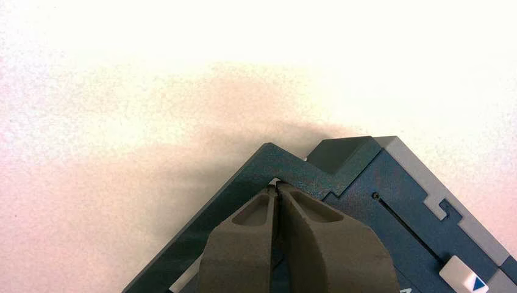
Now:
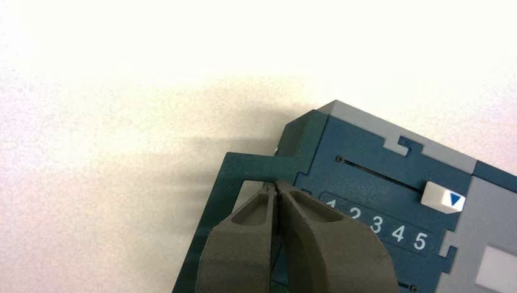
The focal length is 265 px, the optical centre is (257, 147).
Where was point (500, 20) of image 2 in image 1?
out of view
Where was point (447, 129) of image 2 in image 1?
[499, 122]
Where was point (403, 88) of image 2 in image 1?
[454, 73]
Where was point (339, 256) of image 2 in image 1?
on the gripper
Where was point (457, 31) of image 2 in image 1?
out of view
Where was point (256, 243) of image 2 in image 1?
on the gripper
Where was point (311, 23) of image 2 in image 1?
out of view
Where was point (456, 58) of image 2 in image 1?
out of view
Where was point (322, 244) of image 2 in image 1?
on the gripper
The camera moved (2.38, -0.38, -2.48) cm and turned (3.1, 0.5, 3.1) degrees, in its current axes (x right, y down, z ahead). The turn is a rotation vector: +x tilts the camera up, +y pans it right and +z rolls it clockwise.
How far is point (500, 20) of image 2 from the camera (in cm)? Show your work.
Same point in image 1: out of view, so can't triangulate
Depth by eye ~ 28.3 cm
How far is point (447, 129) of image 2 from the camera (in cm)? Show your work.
Same point in image 1: (499, 122)
Lens distortion: small
Corrected for the turn = (499, 122) rotated by (-3.1, -0.5, -3.1) degrees = (492, 124)
Shift in x = 492 - 447 = 45 px
Pixels from centre = 492 - 257 = 235 px
Depth = (focal length * move right - pixels from centre * move ahead) / shift = (265 * 2.38 - 235 * (-2.48)) / 45 = (630.7 - (-582.8)) / 45 = 1213.5 / 45 = 27.0 cm
